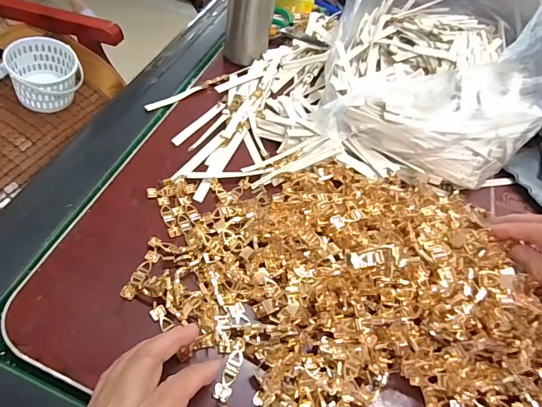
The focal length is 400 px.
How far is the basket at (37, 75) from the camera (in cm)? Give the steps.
Edges: (2, 65), (81, 65)
Real size ≈ 17.1 cm
Apparent size = 81 - 2 = 79 px
Depth = focal length · real size / apparent size = 400 · 17.1 / 79 = 86.6 cm
